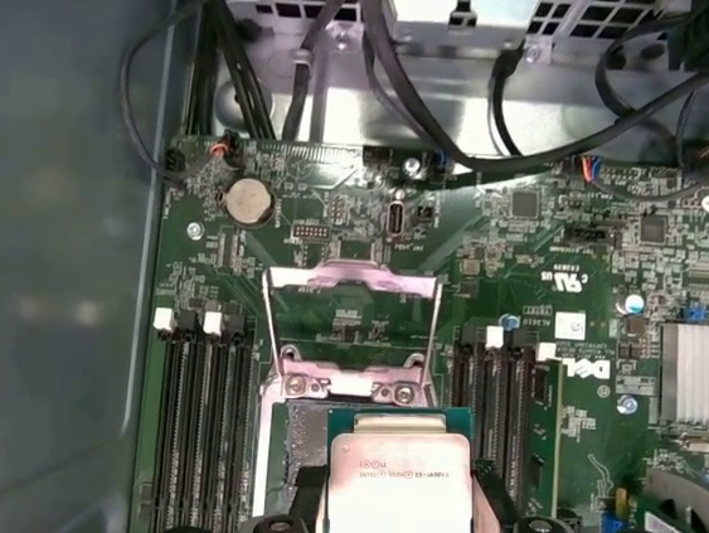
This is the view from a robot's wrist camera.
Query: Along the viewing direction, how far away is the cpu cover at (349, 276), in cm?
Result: Relative to the camera, the cpu cover at (349, 276) sits at a depth of 22.0 cm.
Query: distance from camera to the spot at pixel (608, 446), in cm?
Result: Seen from the camera, the spot at pixel (608, 446) lies at a depth of 20.9 cm.
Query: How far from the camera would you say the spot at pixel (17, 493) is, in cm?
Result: The distance between the lens and the spot at pixel (17, 493) is 14.8 cm.
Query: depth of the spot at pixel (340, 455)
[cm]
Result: The spot at pixel (340, 455) appears at a camera distance of 14.8 cm.
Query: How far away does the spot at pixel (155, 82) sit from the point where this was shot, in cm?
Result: Measured from the camera, the spot at pixel (155, 82) is 21.9 cm away.
